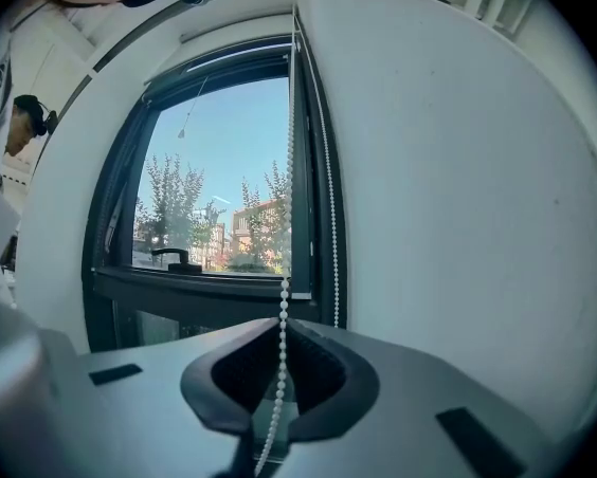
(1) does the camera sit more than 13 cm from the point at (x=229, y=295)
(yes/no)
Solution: yes
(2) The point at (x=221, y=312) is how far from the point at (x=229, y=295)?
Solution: around 3.9 cm
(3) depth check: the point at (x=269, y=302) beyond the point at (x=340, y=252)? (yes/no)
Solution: yes
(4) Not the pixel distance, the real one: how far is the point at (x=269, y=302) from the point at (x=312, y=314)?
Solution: around 7.7 cm
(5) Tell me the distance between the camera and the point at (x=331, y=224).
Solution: around 23.0 cm
